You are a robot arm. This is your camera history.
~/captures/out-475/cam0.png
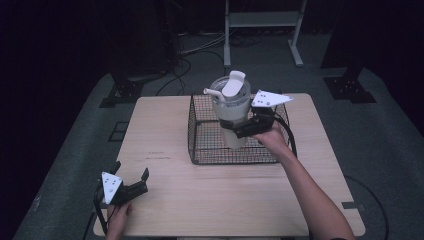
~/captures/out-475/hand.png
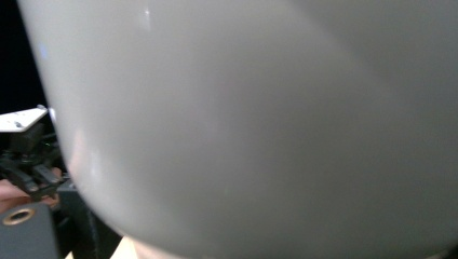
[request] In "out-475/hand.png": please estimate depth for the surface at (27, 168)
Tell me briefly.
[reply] Around 30.6 centimeters.
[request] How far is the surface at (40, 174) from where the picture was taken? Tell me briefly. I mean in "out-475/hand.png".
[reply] Approximately 30.3 centimeters.
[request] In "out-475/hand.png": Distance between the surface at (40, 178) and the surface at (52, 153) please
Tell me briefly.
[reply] Around 5.0 centimeters.
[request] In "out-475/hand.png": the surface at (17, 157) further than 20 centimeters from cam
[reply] Yes
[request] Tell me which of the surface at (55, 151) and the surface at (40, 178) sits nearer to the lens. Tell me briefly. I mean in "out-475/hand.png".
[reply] Should be the surface at (40, 178).
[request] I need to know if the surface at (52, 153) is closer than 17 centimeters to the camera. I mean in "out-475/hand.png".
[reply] No
